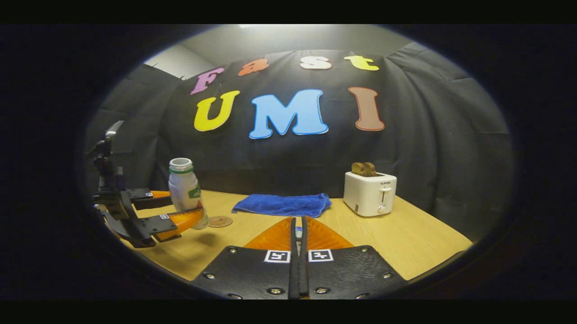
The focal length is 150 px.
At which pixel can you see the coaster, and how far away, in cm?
[220, 221], 38.4 cm

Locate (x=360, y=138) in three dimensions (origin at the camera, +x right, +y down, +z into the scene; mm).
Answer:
(314, -137, 567)

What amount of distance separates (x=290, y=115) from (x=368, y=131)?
0.37 meters

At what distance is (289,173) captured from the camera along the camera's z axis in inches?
25.37

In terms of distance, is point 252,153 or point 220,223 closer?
point 220,223

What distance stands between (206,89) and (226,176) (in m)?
0.73

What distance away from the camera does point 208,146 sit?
0.70 metres

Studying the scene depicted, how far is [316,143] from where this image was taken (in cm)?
60.3

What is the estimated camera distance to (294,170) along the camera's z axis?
25.13 inches

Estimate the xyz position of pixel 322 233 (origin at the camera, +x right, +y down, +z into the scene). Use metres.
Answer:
(0.026, 0.061, 0.099)

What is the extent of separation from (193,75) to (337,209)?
160.7cm

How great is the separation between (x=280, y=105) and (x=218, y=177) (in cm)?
53.8

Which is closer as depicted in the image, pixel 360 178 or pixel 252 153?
pixel 360 178

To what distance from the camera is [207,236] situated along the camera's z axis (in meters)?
0.28

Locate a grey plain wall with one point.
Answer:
(288,38)

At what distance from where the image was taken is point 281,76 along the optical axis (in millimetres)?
661

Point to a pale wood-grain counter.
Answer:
[405, 238]

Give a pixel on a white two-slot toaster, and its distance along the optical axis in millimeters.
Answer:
[370,194], 360 millimeters

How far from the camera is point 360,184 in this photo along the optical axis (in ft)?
1.31

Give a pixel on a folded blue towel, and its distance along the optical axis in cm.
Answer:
[283,204], 49.4 cm

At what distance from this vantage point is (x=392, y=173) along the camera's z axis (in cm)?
54.3

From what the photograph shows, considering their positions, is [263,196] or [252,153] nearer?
[263,196]
